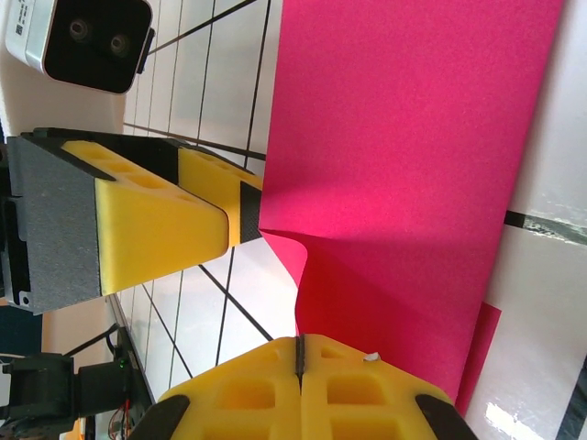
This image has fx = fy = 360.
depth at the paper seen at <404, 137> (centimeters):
12.6
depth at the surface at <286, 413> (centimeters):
5.8
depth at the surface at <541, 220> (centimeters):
9.6
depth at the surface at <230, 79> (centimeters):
26.5
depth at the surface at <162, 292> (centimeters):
40.0
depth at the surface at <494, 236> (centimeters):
10.4
